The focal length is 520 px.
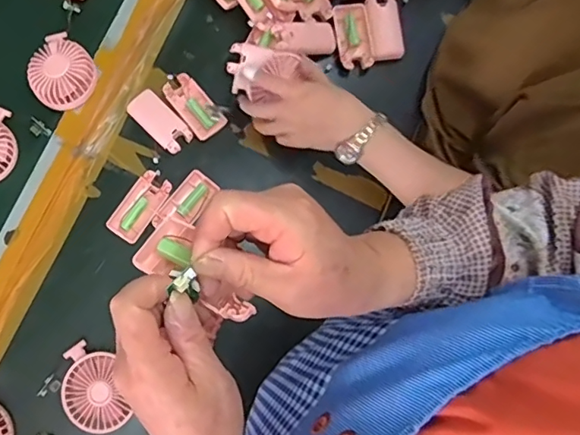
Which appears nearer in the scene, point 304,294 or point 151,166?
point 304,294

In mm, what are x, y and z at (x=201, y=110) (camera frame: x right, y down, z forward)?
(-123, -147, 707)

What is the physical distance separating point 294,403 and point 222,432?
107 millimetres

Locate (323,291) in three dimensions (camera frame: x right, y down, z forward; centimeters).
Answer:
(1.5, 4.0, 29.6)

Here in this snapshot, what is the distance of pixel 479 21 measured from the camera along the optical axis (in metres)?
0.725

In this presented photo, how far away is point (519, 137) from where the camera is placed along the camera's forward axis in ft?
2.023

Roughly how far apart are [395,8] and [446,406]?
2.157ft

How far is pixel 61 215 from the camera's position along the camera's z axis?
64.0 cm

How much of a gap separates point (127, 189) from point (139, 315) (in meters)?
0.445

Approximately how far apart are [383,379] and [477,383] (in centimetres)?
5.7

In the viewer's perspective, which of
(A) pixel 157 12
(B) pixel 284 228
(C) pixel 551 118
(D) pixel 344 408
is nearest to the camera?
(B) pixel 284 228

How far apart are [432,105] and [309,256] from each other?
1.808ft

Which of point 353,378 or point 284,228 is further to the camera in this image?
point 353,378

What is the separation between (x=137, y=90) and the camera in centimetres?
70.3

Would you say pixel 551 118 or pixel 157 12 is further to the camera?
pixel 157 12

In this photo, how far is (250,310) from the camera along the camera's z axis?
31.6cm

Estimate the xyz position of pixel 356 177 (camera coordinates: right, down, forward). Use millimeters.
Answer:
(80, -54, 743)

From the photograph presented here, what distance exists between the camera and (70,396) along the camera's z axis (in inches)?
22.58

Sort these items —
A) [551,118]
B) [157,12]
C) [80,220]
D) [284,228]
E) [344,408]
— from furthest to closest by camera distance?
[157,12], [80,220], [551,118], [344,408], [284,228]

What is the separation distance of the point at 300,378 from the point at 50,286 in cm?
37.9

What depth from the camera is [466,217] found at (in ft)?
1.150

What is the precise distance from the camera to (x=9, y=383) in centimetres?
59.4

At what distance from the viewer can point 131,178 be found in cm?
67.6
